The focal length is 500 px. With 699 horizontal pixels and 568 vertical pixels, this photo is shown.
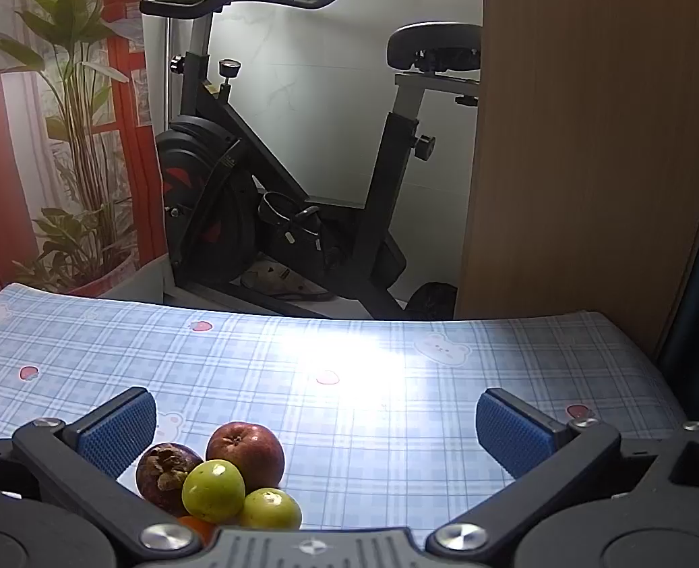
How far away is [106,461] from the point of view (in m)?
0.100

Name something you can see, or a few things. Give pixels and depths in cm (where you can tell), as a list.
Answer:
- red apple (248, 452): 35.6 cm
- orange (196, 527)
- blue plaid tablecloth (385, 377): 50.7 cm
- dark mangosteen (164, 471): 33.4 cm

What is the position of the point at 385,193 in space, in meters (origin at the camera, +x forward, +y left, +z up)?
(1.041, -0.076, 0.187)

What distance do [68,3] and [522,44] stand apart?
0.892m

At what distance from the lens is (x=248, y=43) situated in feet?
4.277

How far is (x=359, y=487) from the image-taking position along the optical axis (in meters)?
0.389

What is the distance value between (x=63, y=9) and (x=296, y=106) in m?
0.703

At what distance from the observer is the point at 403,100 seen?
931mm

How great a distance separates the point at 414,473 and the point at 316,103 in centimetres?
114.8

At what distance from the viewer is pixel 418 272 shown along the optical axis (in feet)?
4.638

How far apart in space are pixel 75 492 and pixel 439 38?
0.819 metres

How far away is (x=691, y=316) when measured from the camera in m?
0.481

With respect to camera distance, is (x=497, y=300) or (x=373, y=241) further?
(x=373, y=241)

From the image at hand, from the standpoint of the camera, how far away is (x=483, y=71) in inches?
22.06

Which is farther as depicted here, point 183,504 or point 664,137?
point 664,137

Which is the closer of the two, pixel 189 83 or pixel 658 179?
pixel 658 179

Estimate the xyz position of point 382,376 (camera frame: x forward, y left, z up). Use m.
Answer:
(0.507, -0.034, -0.093)

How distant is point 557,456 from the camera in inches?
3.13
